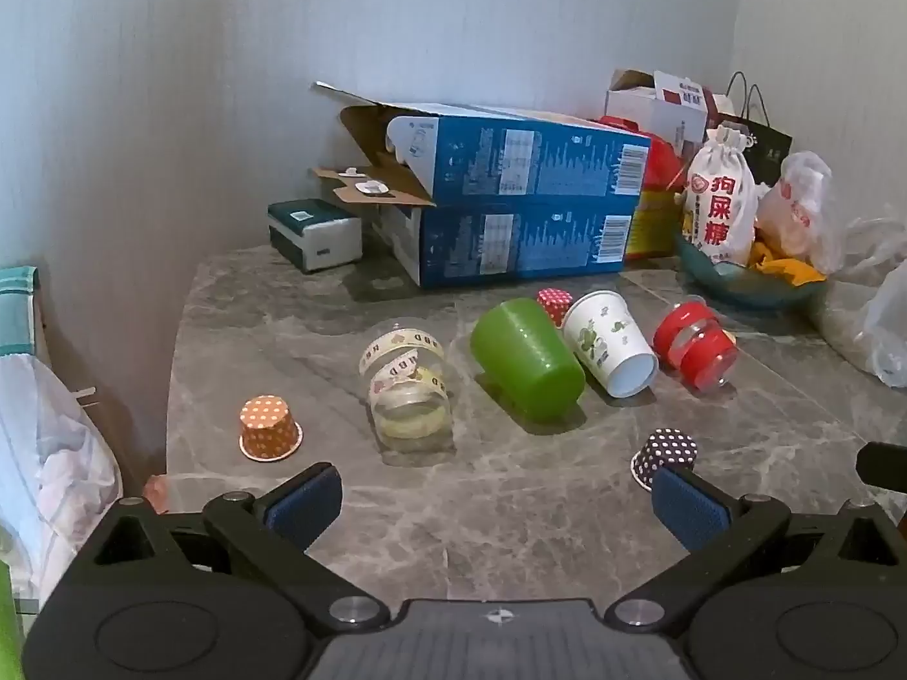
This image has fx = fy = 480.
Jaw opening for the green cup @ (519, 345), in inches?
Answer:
I'd estimate 2.4 in.
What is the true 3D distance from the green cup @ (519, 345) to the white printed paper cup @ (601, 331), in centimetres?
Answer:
It comes to 7.9 cm.
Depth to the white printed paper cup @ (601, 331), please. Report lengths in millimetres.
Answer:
About 397 mm.
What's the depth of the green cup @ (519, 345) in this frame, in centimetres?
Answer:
Estimated at 36.4 cm.
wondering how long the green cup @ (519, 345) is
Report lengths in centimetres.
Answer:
Estimated 9.9 cm.
